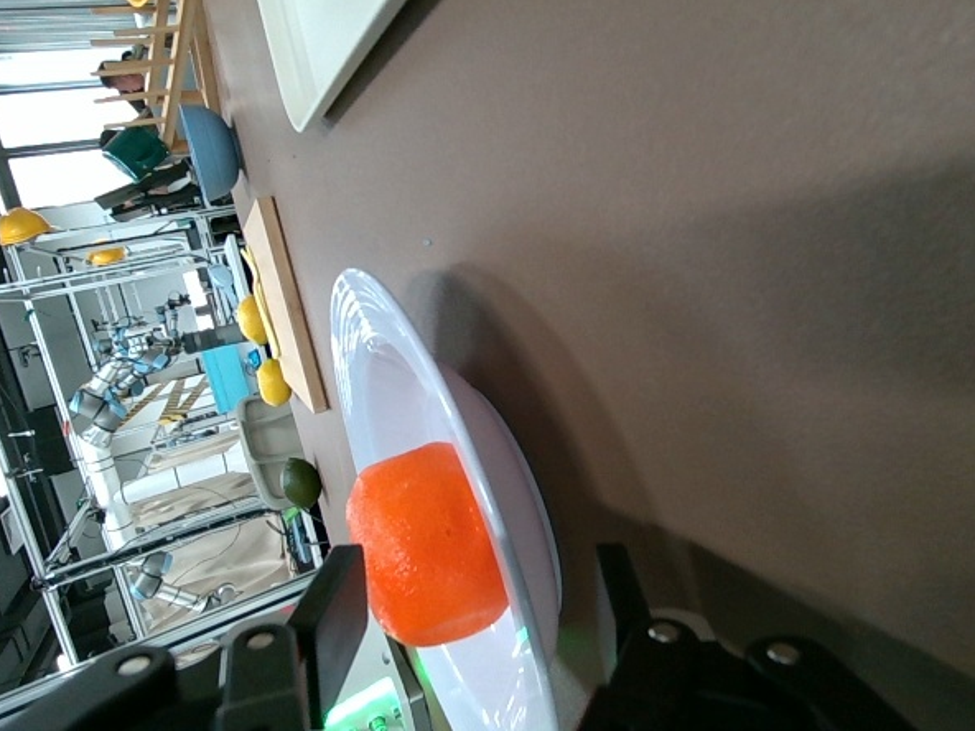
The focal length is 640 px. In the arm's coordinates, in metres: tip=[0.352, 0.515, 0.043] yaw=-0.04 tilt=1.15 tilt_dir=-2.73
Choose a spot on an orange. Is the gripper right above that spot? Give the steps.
Orange: pixel (435, 582)
Going straight down, the gripper lands at: (614, 514)
Gap right in the picture ≈ -0.035 m
Gap up in the picture ≈ -0.042 m
Picture right, in the arm's axes = (cos(yaw), sin(yaw)) = (cos(-0.04), sin(-0.04)) = (0.999, -0.040)
Picture up, in the arm's axes = (-sin(yaw), cos(yaw)) = (0.040, 0.999)
Move = gap right × picture right + gap up × picture up = -0.035 × (0.999, -0.040) + (-0.042) × (0.040, 0.999) = (-0.037, -0.041) m
Goal = tip + move = (0.352, 0.515) + (-0.037, -0.041) = (0.315, 0.474) m
Distance to move = √((-0.037)² + (-0.041)²) = 0.055 m
Lined up (within 0.02 m)? 0.055 ≥ 0.02, so no
